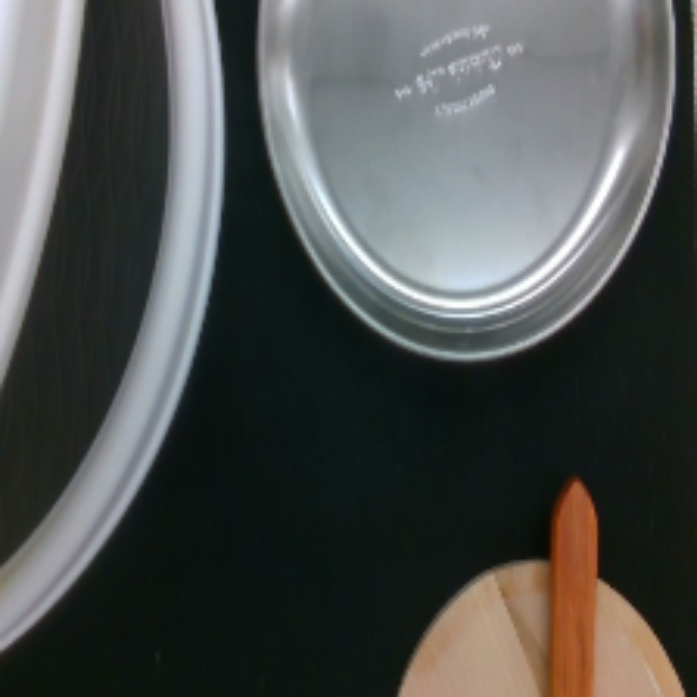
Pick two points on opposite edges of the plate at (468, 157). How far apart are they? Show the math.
Actual span ~ 15.6 cm
Opposite edges: (278, 180), (654, 180)
Span in the image = 654 - 278 = 376 px
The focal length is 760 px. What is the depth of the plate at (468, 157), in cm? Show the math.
Depth = focal length * actual span / span in the image = 760 * 15.6 / 376 = 31.5 cm
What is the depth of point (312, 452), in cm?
31.8
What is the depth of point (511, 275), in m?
0.320
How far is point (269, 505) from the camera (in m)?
0.317
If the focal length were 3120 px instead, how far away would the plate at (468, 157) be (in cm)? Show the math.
Depth = focal length * actual span / span in the image = 3120 * 15.6 / 376 = 129.4 cm
